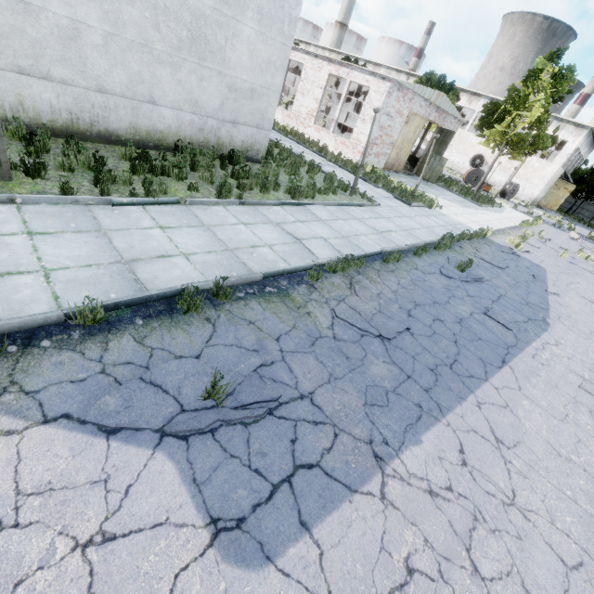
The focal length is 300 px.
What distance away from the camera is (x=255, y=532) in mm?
2561

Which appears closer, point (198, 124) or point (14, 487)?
point (14, 487)

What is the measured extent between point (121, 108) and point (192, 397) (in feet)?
29.0

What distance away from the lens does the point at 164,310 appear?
13.9 feet

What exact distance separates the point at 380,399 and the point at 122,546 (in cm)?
321

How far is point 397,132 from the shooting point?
68.2 ft

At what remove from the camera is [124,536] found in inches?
89.7

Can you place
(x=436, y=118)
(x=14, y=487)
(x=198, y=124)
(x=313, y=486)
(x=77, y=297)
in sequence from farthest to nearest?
(x=436, y=118), (x=198, y=124), (x=77, y=297), (x=313, y=486), (x=14, y=487)

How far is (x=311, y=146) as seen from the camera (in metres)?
19.2

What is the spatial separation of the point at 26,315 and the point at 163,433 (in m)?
2.24

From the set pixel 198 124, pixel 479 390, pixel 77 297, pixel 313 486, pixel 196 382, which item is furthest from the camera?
pixel 198 124

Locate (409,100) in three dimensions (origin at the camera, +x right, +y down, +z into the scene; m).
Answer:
(7.42, -12.92, 19.55)

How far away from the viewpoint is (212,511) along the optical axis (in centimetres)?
257

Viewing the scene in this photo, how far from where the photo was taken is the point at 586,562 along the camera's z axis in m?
3.30

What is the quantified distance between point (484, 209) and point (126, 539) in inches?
1119

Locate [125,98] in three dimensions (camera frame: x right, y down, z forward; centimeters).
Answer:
(-472, -546, 818)

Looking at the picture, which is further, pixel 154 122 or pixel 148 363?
pixel 154 122

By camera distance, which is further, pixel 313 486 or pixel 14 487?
pixel 313 486

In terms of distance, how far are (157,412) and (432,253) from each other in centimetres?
982

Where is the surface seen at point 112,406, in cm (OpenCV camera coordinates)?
(-182, 108, 294)

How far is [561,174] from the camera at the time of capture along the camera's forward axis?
140 feet

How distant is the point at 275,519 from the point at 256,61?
39.8 feet

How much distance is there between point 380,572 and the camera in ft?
8.60
